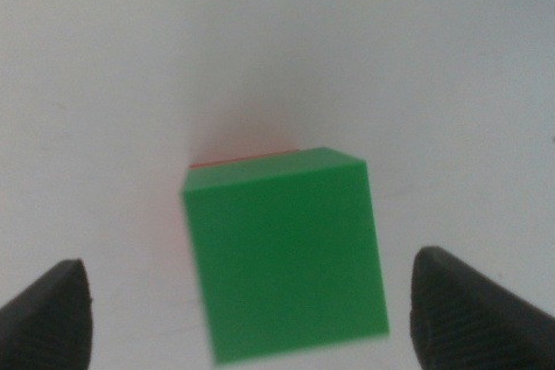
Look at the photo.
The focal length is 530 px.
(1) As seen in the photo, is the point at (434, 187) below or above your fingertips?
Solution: above
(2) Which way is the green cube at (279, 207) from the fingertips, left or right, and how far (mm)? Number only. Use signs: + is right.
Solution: 6
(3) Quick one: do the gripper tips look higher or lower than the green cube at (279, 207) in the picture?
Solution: lower
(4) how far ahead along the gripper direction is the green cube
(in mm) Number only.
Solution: 14
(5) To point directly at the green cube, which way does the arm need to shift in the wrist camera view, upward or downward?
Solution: up
